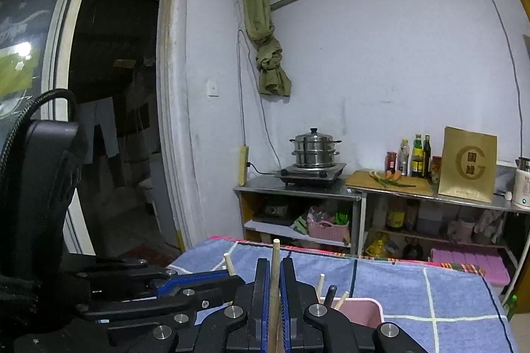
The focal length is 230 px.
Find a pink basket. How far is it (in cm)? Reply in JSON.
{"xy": [322, 229], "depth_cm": 120.2}
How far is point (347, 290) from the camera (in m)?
0.412
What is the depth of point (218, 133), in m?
1.206
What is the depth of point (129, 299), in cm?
11.9
